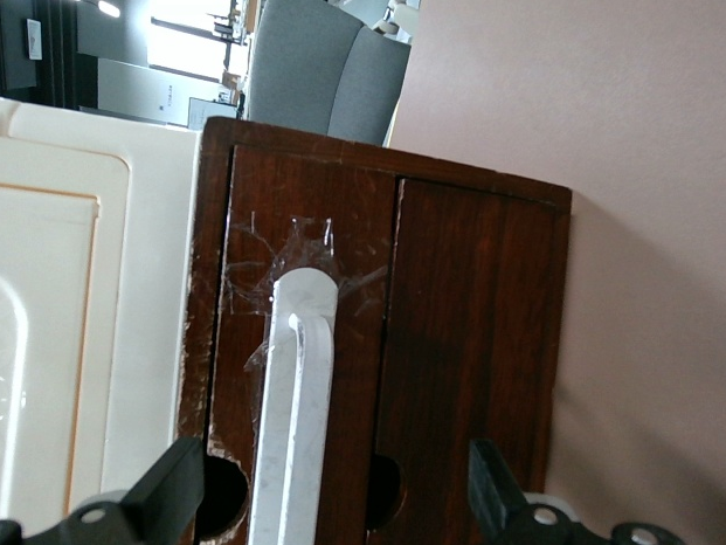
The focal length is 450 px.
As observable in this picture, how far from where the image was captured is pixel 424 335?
0.239 m

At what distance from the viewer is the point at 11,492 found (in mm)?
192

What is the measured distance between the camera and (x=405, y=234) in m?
0.232

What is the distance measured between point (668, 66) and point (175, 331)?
0.880 ft

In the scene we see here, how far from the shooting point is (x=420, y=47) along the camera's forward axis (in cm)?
49.7

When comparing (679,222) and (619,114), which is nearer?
(679,222)

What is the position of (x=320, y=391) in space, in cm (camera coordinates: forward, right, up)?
(18.5, -1.7, -4.9)

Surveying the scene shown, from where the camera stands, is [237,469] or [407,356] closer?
[237,469]

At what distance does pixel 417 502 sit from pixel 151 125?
0.762ft

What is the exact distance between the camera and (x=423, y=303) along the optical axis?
238mm

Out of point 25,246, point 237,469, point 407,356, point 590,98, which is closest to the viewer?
point 25,246

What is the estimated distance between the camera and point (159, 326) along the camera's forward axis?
20.8 centimetres

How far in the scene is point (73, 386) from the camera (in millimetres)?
197

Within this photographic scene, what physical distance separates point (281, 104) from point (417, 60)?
1.083 meters

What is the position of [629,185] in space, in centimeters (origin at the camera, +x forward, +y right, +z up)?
(23.4, 13.9, 4.5)

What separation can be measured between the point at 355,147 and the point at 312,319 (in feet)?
0.290

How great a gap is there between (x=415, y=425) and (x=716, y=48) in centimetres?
22.4

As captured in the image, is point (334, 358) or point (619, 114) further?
point (619, 114)

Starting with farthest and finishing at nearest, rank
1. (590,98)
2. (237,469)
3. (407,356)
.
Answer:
(590,98)
(407,356)
(237,469)

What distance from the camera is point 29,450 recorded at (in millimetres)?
193

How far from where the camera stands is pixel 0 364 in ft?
0.622

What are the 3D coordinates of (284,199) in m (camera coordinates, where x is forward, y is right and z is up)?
(0.213, -0.037, 0.034)

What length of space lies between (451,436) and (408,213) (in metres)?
0.124
